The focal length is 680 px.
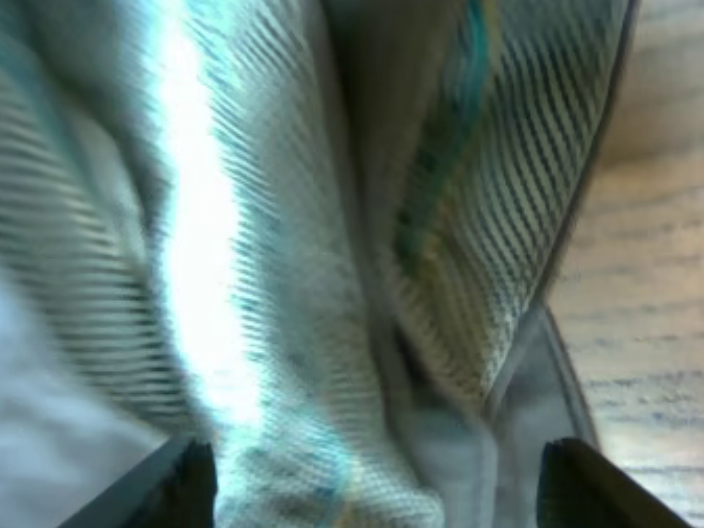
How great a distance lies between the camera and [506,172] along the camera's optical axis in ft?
0.47

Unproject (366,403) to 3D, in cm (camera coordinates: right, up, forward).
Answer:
(0.4, -3.4, 16.7)

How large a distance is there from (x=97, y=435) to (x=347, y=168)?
110 mm

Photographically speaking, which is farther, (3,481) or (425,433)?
(3,481)

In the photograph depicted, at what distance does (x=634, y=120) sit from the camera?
134 mm

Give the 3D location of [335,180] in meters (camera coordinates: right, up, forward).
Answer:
(-0.004, 0.019, 0.154)

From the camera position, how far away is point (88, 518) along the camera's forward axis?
0.230 ft

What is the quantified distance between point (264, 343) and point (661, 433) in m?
0.09

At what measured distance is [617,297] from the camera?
0.474ft

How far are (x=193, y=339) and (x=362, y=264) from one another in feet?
0.16

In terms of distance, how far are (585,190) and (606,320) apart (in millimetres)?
29

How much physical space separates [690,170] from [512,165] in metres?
0.04

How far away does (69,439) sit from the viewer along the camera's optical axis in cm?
20.1

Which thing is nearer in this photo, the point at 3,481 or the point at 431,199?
the point at 431,199

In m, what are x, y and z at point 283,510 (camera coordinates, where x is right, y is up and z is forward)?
(-0.018, -0.065, 0.184)

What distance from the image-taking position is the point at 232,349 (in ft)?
0.56

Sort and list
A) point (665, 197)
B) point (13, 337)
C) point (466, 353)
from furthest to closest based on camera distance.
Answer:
point (13, 337)
point (466, 353)
point (665, 197)

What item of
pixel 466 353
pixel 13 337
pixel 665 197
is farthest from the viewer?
pixel 13 337

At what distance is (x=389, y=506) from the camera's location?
0.17m

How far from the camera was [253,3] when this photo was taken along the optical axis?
0.472ft

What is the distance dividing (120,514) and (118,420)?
0.431 ft

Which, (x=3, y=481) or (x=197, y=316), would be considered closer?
(x=197, y=316)

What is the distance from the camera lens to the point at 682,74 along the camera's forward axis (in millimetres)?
129
